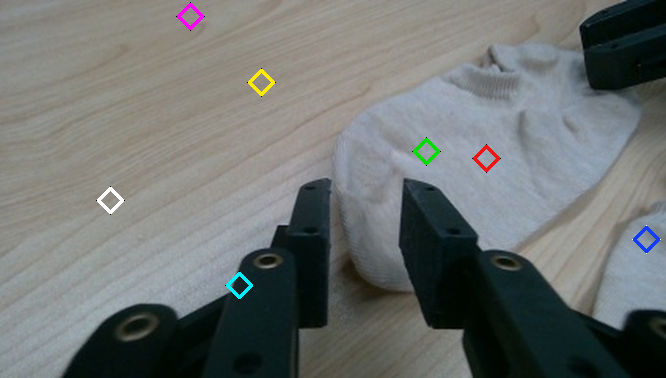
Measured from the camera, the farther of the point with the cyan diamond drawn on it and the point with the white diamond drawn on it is the point with the white diamond drawn on it.
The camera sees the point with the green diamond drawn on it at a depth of 14.0cm.
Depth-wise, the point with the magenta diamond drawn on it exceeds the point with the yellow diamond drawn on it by 2.7cm.
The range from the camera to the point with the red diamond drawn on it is 14.3cm.
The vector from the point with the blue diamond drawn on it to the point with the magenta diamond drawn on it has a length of 24.5cm.
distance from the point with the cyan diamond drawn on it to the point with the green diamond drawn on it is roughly 10.0cm
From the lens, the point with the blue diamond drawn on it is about 12.9cm away.
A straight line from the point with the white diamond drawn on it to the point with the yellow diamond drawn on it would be 8.6cm long.
